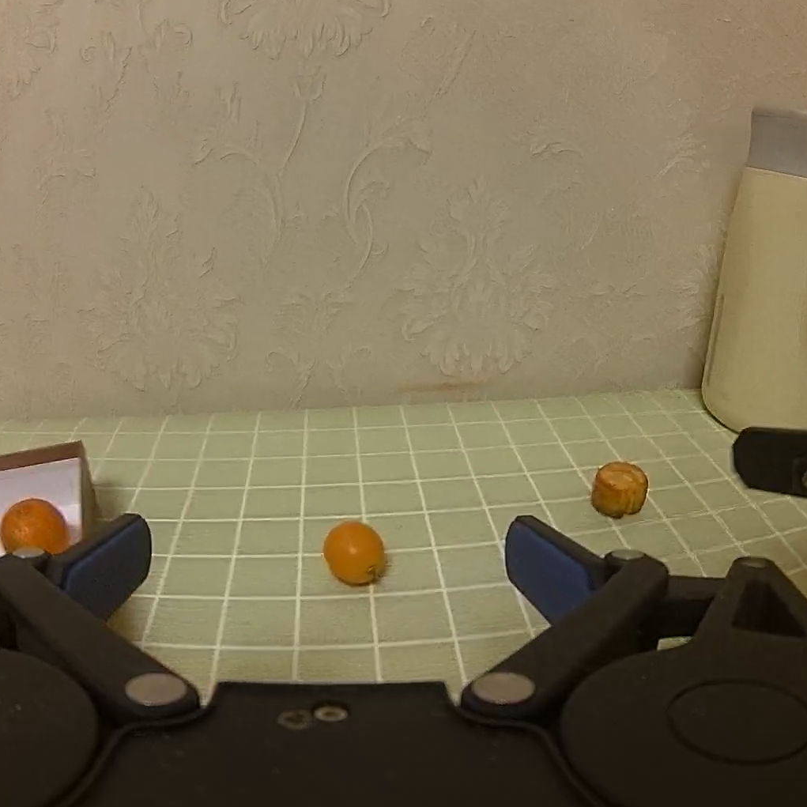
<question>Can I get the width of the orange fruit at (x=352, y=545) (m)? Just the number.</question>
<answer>0.031</answer>
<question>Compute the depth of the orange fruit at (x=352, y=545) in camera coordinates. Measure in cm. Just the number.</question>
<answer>29.1</answer>
